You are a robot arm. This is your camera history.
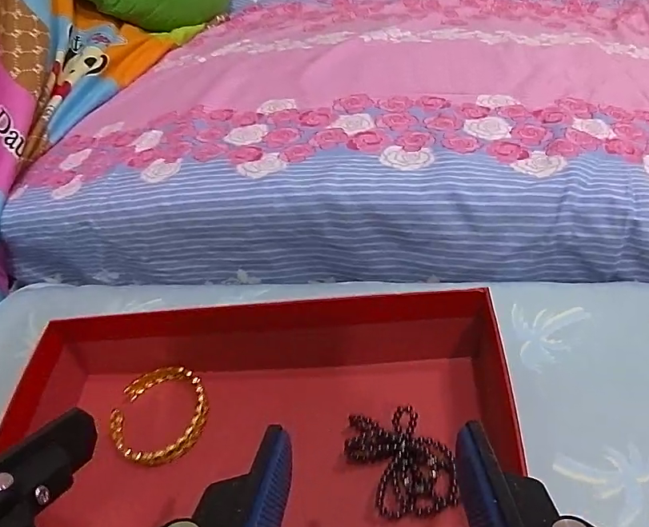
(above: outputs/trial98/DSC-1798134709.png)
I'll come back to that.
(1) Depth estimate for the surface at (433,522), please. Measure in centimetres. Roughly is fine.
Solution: Approx. 18 centimeters
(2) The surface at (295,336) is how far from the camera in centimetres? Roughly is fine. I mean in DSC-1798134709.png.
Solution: Approx. 24 centimeters
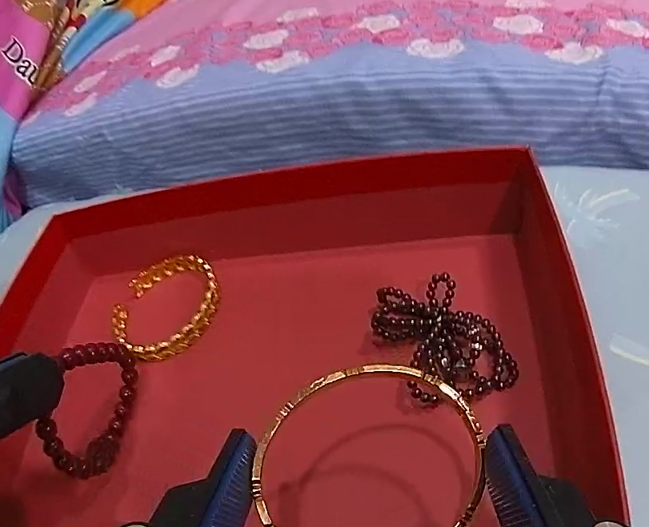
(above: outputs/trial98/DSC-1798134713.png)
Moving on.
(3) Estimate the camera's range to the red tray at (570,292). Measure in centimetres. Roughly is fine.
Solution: Approx. 14 centimeters
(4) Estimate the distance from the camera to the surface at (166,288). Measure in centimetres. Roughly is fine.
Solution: Approx. 24 centimeters
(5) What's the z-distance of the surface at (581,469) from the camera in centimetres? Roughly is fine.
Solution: Approx. 12 centimeters
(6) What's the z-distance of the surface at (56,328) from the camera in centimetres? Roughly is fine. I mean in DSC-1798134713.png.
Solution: Approx. 23 centimeters
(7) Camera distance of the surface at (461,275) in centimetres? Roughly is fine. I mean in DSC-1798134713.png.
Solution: Approx. 21 centimeters
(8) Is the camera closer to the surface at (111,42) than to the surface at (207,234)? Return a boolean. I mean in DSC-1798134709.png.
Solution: False
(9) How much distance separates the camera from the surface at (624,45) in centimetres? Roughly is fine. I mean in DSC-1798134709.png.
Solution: Approx. 50 centimeters
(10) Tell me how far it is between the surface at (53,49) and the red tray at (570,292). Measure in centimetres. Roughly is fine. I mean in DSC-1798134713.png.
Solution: Approx. 56 centimeters
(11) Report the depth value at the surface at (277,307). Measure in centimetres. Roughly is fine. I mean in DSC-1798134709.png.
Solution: Approx. 23 centimeters
